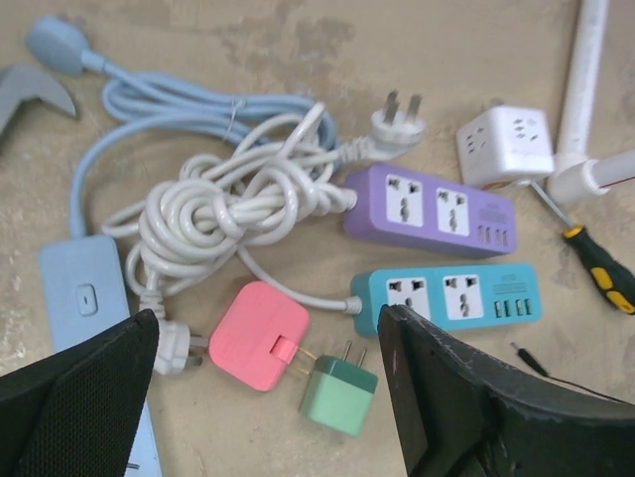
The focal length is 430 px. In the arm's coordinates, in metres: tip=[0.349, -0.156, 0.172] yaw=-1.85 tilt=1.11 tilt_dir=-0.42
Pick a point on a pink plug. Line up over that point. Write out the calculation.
Pink plug: pixel (261, 332)
Spot straight below the gripper: (222, 329)
Error right in the image ~ 0.027 m
Error up in the image ~ -0.002 m
Image right, in the arm's axes = (cos(yaw), sin(yaw)) = (cos(-1.85), sin(-1.85)) = (-0.276, -0.961)
Image up, in the arm's axes = (-sin(yaw), cos(yaw)) = (0.961, -0.276)
Move = error right * image right + error up * image up = 0.027 * (-0.276, -0.961) + (-0.002) * (0.961, -0.276) = (-0.009, -0.025) m
New position = tip + move = (0.349, -0.156) + (-0.009, -0.025) = (0.340, -0.181) m
Distance to move = sqrt((-0.009)**2 + (-0.025)**2) = 0.027 m
Lined up to begin with (within 0.02 m)? 0.027 >= 0.02, so no
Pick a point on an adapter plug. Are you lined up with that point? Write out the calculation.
Adapter plug: pixel (342, 385)
Spot straight below the gripper: (222, 329)
Error right in the image ~ 0.082 m
Error up in the image ~ -0.037 m
Image right, in the arm's axes = (cos(yaw), sin(yaw)) = (cos(-1.85), sin(-1.85)) = (-0.276, -0.961)
Image up, in the arm's axes = (-sin(yaw), cos(yaw)) = (0.961, -0.276)
Move = error right * image right + error up * image up = 0.082 * (-0.276, -0.961) + (-0.037) * (0.961, -0.276) = (-0.058, -0.069) m
New position = tip + move = (0.349, -0.156) + (-0.058, -0.069) = (0.291, -0.225) m
Distance to move = sqrt((-0.058)**2 + (-0.069)**2) = 0.090 m
Lined up (within 0.02 m)? 0.090 >= 0.02, so no
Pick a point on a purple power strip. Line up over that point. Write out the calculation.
Purple power strip: pixel (419, 211)
Spot straight below the gripper: (222, 329)
Error right in the image ~ 0.132 m
Error up in the image ~ 0.084 m
Image right, in the arm's axes = (cos(yaw), sin(yaw)) = (cos(-1.85), sin(-1.85)) = (-0.276, -0.961)
Image up, in the arm's axes = (-sin(yaw), cos(yaw)) = (0.961, -0.276)
Move = error right * image right + error up * image up = 0.132 * (-0.276, -0.961) + 0.084 * (0.961, -0.276) = (0.044, -0.150) m
New position = tip + move = (0.349, -0.156) + (0.044, -0.150) = (0.393, -0.306) m
Distance to move = sqrt(0.044**2 + (-0.150)**2) = 0.156 m
Lined up to begin with (within 0.02 m)? 0.156 >= 0.02, so no
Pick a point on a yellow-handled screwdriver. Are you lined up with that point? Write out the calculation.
Yellow-handled screwdriver: pixel (617, 283)
Spot straight below the gripper: (222, 329)
Error right in the image ~ 0.365 m
Error up in the image ~ 0.047 m
Image right, in the arm's axes = (cos(yaw), sin(yaw)) = (cos(-1.85), sin(-1.85)) = (-0.276, -0.961)
Image up, in the arm's axes = (-sin(yaw), cos(yaw)) = (0.961, -0.276)
Move = error right * image right + error up * image up = 0.365 * (-0.276, -0.961) + 0.047 * (0.961, -0.276) = (-0.056, -0.364) m
New position = tip + move = (0.349, -0.156) + (-0.056, -0.364) = (0.293, -0.520) m
Distance to move = sqrt((-0.056)**2 + (-0.364)**2) = 0.368 m
Lined up (within 0.02 m)? 0.368 >= 0.02, so no
